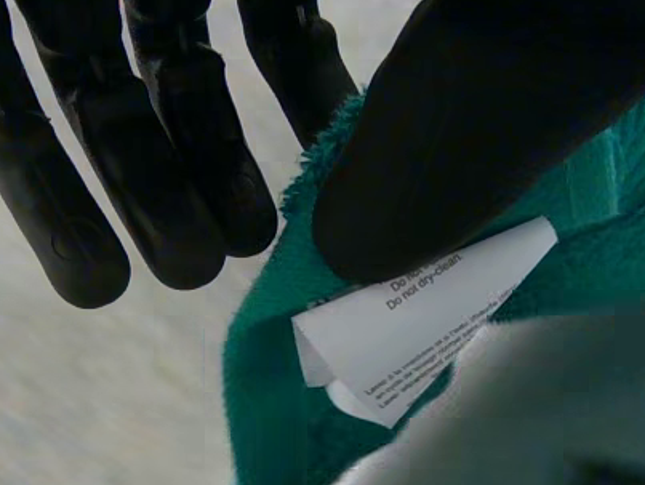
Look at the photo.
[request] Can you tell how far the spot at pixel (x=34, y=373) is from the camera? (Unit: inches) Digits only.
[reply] 20.6
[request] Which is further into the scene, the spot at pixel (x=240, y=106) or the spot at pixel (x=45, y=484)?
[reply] spot at pixel (x=240, y=106)
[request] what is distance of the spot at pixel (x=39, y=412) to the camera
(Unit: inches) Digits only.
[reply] 20.4
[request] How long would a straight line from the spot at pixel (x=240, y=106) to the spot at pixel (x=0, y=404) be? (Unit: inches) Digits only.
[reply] 14.4
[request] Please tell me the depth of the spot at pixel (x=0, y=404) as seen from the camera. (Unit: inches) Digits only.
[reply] 20.0
